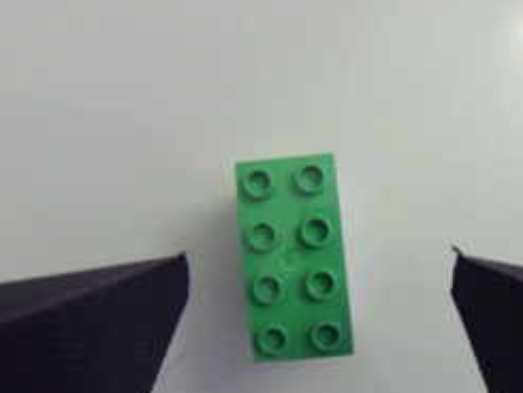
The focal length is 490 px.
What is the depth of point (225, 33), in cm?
21.7
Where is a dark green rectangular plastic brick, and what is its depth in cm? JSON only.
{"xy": [284, 186], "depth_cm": 14.7}
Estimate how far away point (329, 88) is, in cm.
21.0
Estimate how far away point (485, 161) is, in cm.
20.2
